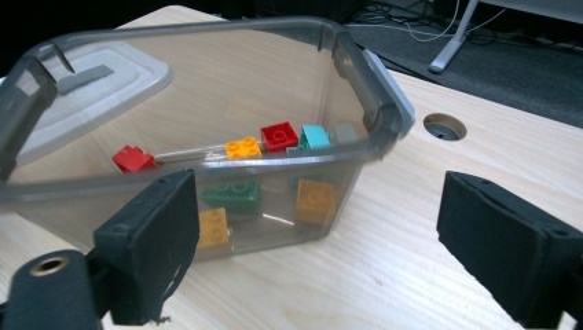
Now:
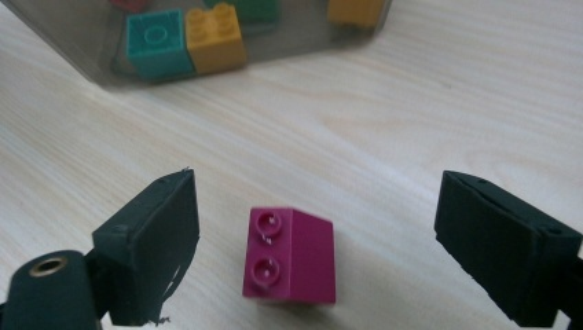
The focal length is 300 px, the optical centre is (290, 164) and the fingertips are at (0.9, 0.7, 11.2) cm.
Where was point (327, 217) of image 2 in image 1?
out of view
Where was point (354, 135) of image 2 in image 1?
[307, 327]
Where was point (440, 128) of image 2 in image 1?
[371, 325]
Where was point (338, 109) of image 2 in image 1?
[298, 301]
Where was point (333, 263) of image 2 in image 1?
out of view
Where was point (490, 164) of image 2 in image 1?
out of view
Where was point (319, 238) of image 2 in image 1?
out of view
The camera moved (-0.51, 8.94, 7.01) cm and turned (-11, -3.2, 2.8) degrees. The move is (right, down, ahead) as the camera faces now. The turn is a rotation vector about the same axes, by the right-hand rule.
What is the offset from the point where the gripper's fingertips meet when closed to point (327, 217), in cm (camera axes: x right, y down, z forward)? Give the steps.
In image 1: out of view, so can't triangulate
Estimated depth ~ 13.9 cm
Right of the camera = (x - centre x) * depth / focal length = (327 - 290) * 13.9 / 300 = 1.7 cm
Down from the camera = (y - centre y) * depth / focal length = (217 - 164) * 13.9 / 300 = 2.5 cm
Offset = (right, down, depth) - fingertips = (1.7, 2.5, 13.9) - (0.9, 0.7, 11.2) = (0.8, 1.8, 2.7) cm
If I closed now, would that point be between the fingertips? no
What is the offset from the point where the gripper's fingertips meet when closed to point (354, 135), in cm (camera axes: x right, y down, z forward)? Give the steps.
In image 1: (307, 327)
Lens distortion: small
With the camera's turn undone = (307, 327) rotated by (11, 3.2, -2.8) degrees = (328, 258)
Parallax in y = 258 - 135 = 123 px
Pixels from centre = 258 - 164 = 94 px
Depth = (focal length * move down - pixels from centre * move ahead) / parallax = (300 * 8.94 - 94 * 7.01) / 123 = (2682 - 658.94) / 123 = 2023.06 / 123 = 16.4 cm
Right of the camera = (x - centre x) * depth / focal length = (354 - 290) * 16.4 / 300 = 3.5 cm
Down from the camera = (y - centre y) * depth / focal length = (135 - 164) * 16.4 / 300 = -1.6 cm
Offset = (right, down, depth) - fingertips = (3.5, -1.6, 16.4) - (0.9, 0.7, 11.2) = (2.6, -2.3, 5.2) cm
If I closed now, would that point be between the fingertips? no
